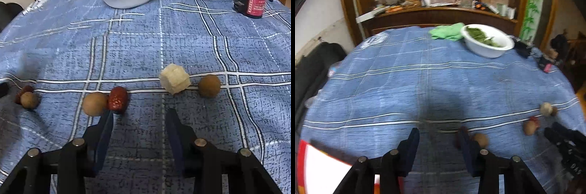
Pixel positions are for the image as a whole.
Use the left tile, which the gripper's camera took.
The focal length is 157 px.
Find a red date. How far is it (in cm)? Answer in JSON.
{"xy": [118, 101], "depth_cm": 13.5}
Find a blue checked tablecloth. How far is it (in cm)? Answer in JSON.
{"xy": [191, 34], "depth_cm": 18.8}
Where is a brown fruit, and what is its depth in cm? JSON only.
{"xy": [95, 103], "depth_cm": 13.3}
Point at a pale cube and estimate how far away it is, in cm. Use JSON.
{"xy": [174, 78], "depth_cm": 13.2}
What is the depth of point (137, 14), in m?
0.250
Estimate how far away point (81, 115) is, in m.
0.145
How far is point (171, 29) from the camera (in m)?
0.197
